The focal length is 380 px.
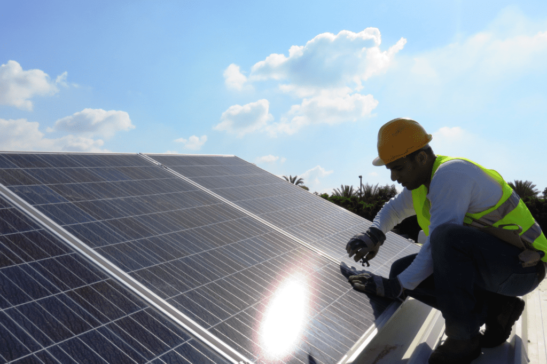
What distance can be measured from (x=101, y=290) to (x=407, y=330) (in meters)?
3.34

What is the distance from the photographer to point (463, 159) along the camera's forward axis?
3.51 meters

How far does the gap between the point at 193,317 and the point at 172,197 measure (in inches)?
115

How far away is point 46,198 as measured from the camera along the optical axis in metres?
4.44

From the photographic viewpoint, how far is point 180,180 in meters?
6.75

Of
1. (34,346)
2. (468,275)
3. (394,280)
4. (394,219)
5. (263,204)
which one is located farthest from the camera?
(263,204)

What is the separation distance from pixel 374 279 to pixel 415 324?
0.89 meters

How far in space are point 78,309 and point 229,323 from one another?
1150 mm

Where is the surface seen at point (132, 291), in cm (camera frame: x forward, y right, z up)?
(314, -117, -91)

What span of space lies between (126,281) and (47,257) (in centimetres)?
70

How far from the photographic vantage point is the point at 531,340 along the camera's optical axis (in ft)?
13.5

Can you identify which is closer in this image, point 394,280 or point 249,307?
point 249,307

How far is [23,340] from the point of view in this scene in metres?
2.36

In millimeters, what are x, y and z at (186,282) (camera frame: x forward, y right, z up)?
(3580, -816, -947)

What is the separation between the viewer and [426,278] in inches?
149

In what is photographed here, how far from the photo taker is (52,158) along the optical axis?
5.92 metres

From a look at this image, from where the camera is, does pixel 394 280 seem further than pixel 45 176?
No

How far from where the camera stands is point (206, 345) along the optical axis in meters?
2.78

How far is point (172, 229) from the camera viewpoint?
4621 mm

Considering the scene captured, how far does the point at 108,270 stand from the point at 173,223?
1530 mm

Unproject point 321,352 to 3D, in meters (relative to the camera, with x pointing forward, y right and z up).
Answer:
(3.09, 0.39, -1.39)

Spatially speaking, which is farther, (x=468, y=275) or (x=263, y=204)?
(x=263, y=204)

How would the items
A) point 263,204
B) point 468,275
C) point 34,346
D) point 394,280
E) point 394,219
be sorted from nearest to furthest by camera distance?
point 34,346
point 468,275
point 394,280
point 394,219
point 263,204
